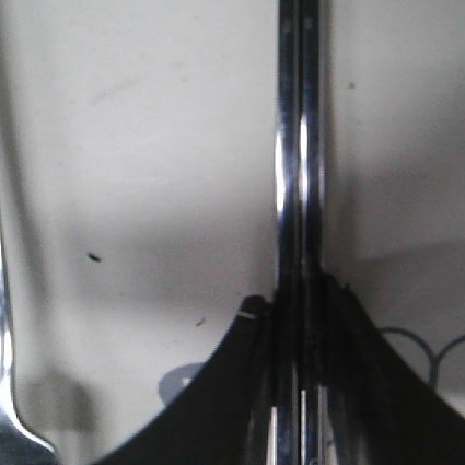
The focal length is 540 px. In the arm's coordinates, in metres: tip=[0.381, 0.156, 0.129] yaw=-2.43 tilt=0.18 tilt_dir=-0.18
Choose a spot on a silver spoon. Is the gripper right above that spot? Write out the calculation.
Silver spoon: pixel (4, 442)
Spot straight below the gripper: (308, 324)
Error right in the image ≈ -0.068 m
Error up in the image ≈ -0.024 m
Image right, in the arm's axes = (cos(yaw), sin(yaw)) = (cos(-2.43), sin(-2.43)) = (-0.757, -0.653)
Image up, in the arm's axes = (-sin(yaw), cos(yaw)) = (0.653, -0.757)
Move = error right * image right + error up * image up = -0.068 * (-0.757, -0.653) + (-0.024) * (0.653, -0.757) = (0.036, 0.063) m
Goal = tip + move = (0.381, 0.156) + (0.036, 0.063) = (0.417, 0.219) m
Distance to move = sqrt(0.036^2 + 0.063^2) = 0.073 m
Lined up (within 0.02 m)? 0.073 >= 0.02, so no
